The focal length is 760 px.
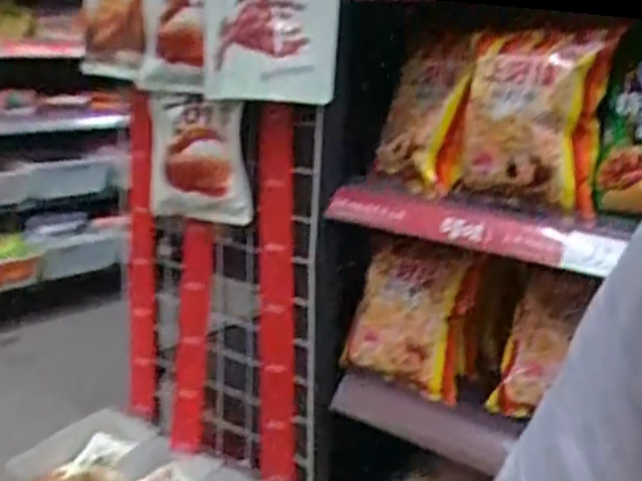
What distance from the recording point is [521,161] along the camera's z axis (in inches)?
27.88

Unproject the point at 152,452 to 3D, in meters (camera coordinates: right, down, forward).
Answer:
(-0.247, 0.310, 1.126)

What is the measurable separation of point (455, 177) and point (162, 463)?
0.646 metres

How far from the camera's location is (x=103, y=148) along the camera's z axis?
5.930 feet

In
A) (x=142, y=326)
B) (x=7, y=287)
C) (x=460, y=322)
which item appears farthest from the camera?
(x=7, y=287)

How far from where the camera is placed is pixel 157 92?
944 millimetres

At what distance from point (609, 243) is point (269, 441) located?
1.808 feet

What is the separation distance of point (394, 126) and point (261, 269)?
25.6 centimetres

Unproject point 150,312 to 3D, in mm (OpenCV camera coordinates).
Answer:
(-266, 114, 1206)

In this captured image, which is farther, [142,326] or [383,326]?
[142,326]

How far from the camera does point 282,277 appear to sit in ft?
3.204

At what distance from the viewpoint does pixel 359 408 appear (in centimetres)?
92.0

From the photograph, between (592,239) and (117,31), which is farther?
(117,31)

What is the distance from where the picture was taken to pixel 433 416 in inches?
34.38

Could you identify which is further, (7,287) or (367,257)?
(7,287)

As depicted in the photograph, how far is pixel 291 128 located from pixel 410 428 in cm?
37.8

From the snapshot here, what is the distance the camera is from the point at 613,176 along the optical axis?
691mm

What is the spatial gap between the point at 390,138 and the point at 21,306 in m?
1.284

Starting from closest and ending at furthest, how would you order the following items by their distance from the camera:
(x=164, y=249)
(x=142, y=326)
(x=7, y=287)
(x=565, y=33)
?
(x=565, y=33) → (x=164, y=249) → (x=142, y=326) → (x=7, y=287)

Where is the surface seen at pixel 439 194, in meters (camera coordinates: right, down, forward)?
(0.124, -0.048, 0.795)

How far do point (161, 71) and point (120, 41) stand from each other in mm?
71

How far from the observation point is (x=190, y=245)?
1055 mm

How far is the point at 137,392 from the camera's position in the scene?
117.1cm
